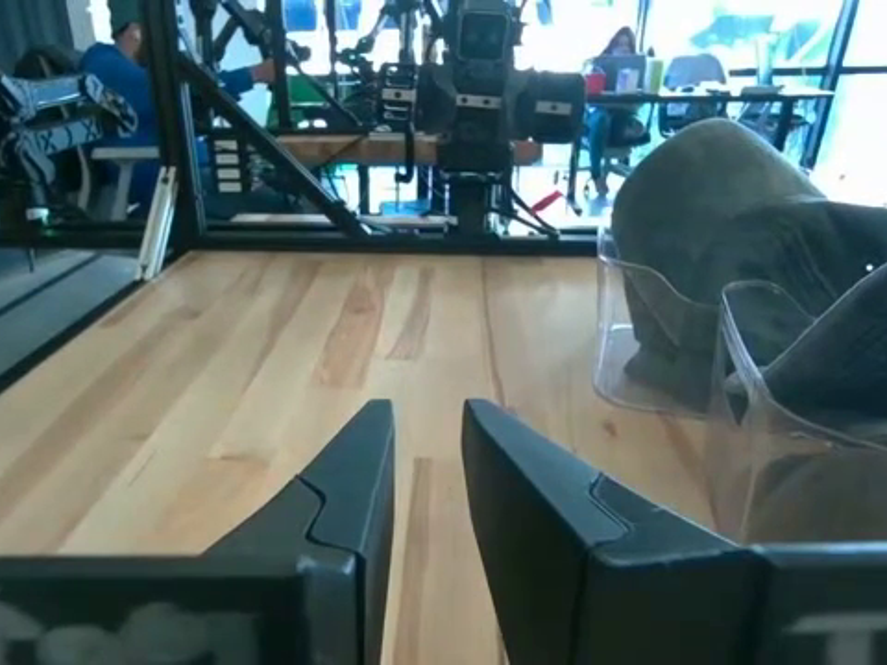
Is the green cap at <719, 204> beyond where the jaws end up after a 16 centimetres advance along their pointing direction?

yes

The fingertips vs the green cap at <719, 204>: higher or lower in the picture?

lower

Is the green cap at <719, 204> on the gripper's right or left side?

right

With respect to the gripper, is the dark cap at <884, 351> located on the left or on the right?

right

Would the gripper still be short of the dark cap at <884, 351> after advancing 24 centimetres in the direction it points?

no

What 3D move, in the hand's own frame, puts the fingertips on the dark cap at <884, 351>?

17.2 centimetres right, 2.7 centimetres down and 10.5 centimetres forward

